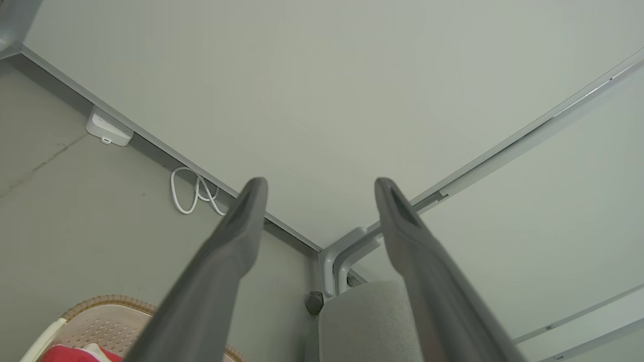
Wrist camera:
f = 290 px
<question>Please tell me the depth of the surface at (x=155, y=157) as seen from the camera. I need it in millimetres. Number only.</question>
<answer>769</answer>
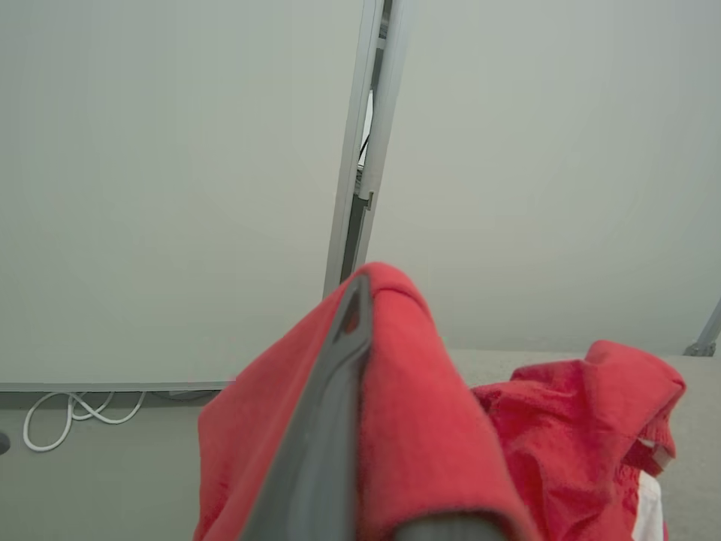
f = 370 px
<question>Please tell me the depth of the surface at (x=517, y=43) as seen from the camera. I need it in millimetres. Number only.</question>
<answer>610</answer>
